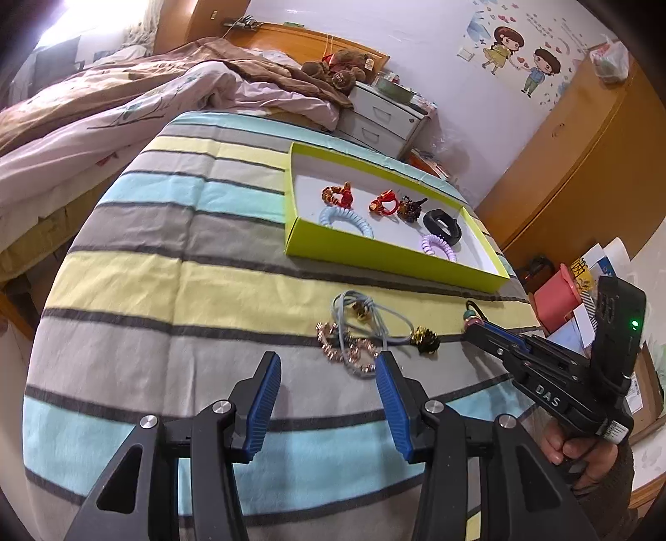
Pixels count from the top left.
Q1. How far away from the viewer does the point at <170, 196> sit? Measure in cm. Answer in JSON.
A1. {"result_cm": 17.2}

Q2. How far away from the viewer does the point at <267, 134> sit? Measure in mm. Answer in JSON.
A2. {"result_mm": 313}

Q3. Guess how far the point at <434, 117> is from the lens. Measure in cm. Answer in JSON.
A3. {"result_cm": 126.6}

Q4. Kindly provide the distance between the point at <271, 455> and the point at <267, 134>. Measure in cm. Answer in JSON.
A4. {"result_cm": 37.8}

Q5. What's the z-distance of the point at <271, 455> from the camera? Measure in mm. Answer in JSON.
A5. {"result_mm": 107}

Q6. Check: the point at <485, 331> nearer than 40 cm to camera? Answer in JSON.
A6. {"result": true}

